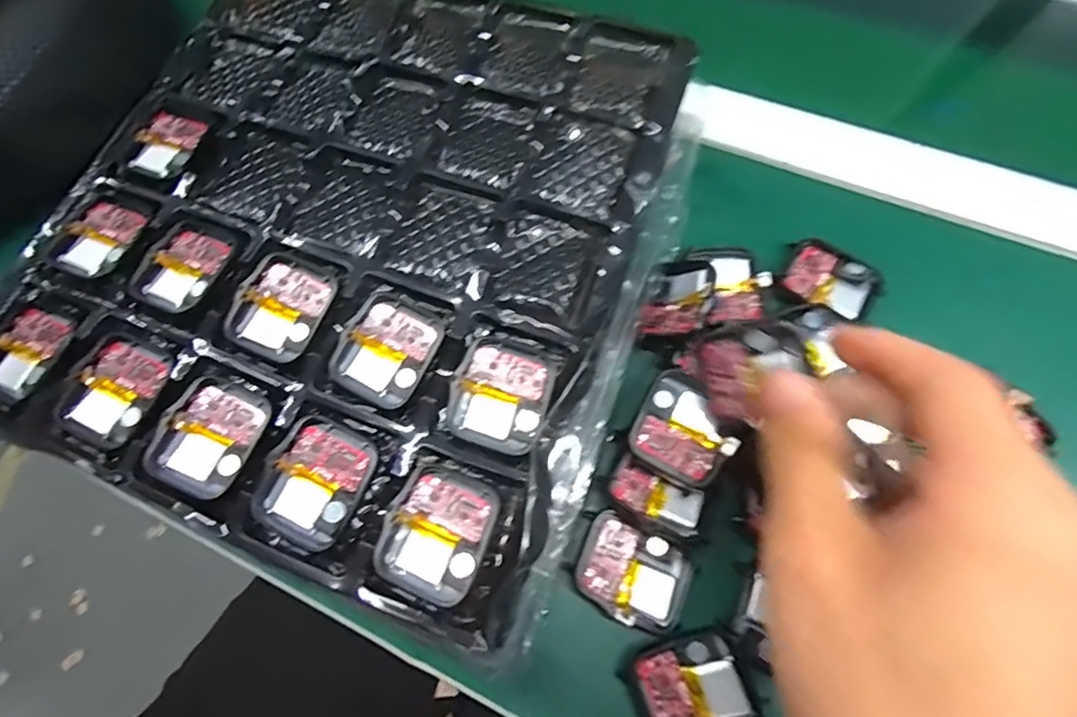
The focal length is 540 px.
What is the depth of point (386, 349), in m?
0.215
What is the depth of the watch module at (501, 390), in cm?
21.1
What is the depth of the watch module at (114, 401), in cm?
21.9
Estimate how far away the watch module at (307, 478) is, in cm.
20.2
